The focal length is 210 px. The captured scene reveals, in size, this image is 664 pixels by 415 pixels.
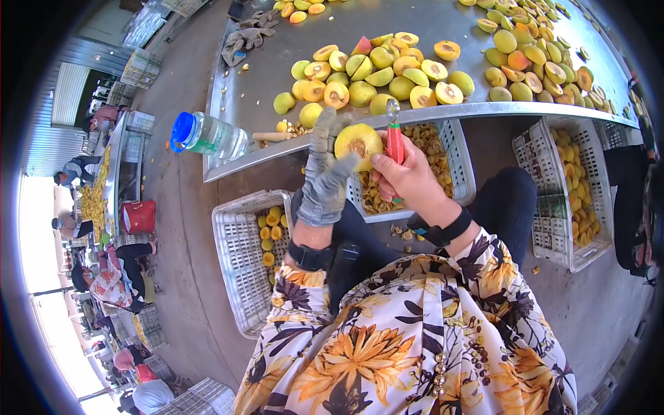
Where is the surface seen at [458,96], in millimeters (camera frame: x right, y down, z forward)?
(235, -237, 335)

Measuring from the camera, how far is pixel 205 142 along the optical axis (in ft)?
1.568

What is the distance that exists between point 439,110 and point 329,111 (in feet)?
0.714

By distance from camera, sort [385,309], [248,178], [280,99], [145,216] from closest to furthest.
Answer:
[385,309], [280,99], [248,178], [145,216]

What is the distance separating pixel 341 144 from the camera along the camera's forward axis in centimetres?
28.0

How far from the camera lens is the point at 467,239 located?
9.76 inches

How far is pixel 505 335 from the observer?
0.164m

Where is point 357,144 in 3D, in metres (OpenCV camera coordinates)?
(0.021, -0.094, 0.274)

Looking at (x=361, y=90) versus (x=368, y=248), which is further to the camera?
(x=368, y=248)

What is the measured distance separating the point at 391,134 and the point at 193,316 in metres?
1.663

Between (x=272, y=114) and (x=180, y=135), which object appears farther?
(x=272, y=114)

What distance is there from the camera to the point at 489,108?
302 mm

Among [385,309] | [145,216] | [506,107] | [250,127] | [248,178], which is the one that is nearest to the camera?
[385,309]

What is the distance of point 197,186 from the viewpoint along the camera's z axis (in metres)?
1.086

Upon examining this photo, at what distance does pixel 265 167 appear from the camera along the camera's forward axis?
3.232 ft

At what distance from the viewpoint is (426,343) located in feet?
0.571

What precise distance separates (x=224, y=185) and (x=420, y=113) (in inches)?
40.98

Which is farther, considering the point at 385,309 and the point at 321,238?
the point at 321,238

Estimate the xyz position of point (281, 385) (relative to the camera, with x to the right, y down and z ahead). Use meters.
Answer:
(-0.061, 0.172, 0.156)

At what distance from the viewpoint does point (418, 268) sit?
34.7 cm

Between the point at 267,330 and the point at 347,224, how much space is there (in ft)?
0.905

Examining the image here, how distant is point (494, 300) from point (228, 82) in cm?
88.8

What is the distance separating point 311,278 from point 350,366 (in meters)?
0.158
